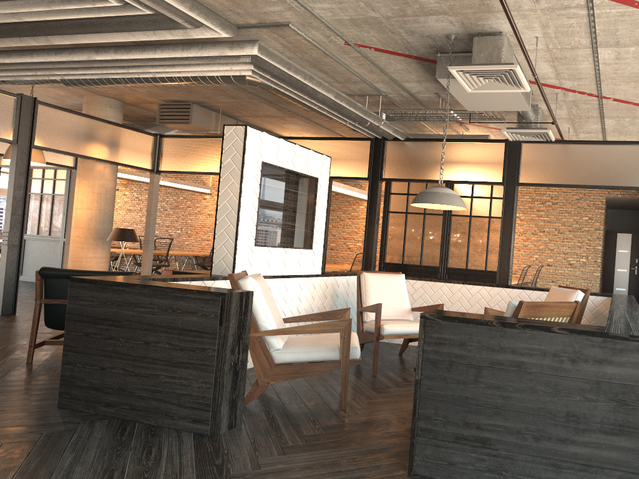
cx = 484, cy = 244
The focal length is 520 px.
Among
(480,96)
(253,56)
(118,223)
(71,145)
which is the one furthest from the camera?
(118,223)

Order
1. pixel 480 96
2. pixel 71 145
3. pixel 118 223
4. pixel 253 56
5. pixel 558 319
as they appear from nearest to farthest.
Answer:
pixel 558 319
pixel 253 56
pixel 480 96
pixel 71 145
pixel 118 223

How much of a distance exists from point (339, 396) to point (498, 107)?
359cm

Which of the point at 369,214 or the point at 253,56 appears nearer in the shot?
the point at 253,56

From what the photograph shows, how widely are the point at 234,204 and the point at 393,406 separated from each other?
2.18m

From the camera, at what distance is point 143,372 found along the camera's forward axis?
311cm

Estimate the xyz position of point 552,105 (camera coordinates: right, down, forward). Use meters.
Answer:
(0.85, -1.75, 6.52)

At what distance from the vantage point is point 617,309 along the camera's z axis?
12.5ft

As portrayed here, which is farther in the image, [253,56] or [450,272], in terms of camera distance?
[450,272]

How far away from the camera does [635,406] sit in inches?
94.6

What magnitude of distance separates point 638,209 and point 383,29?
10098 mm

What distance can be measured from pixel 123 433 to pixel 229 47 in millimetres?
3067

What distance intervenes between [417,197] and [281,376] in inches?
70.8

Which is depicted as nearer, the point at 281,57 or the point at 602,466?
the point at 602,466

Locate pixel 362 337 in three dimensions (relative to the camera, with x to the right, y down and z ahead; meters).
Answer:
(-1.21, 0.93, 5.19)

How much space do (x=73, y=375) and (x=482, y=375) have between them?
8.67ft

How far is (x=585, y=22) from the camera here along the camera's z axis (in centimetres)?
421

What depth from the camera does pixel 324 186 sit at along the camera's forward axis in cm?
560

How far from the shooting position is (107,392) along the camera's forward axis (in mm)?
3172

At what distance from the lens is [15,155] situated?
6.43m

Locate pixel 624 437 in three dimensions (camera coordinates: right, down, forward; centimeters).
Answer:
(66, 89, 241)

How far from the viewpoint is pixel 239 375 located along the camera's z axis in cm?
315

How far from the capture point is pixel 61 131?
696 cm
